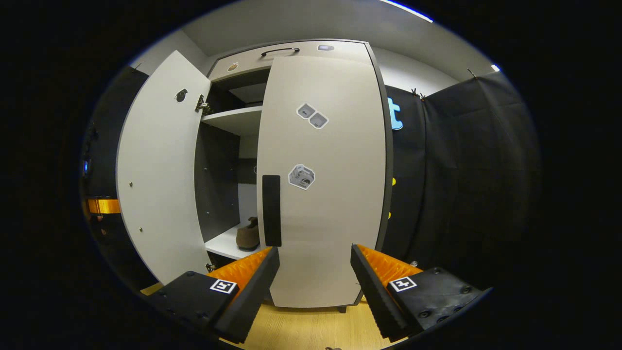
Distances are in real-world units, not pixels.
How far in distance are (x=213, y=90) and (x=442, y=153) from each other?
50.59 inches

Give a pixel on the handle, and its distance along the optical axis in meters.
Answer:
[271, 210], 0.272 meters

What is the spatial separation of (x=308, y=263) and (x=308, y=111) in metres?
0.364

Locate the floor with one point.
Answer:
(311, 330)

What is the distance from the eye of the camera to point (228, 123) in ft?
1.410

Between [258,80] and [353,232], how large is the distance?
56.9 cm

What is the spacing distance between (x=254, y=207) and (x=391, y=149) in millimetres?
591

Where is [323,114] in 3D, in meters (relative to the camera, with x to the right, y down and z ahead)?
(0.023, -0.142, 0.276)

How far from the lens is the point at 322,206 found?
0.286 m

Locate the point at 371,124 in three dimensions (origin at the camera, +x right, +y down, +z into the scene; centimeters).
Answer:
(11.7, -12.2, 27.3)

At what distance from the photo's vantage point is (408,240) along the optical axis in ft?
2.869

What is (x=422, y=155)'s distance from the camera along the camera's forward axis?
2.815 ft

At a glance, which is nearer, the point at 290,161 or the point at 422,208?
the point at 290,161

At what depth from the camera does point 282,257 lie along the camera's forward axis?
0.297 metres

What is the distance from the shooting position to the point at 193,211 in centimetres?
34.1

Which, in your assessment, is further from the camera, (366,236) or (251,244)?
(251,244)

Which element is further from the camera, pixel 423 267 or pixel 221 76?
pixel 423 267

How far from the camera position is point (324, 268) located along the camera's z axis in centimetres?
29.4

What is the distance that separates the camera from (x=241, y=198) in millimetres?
640
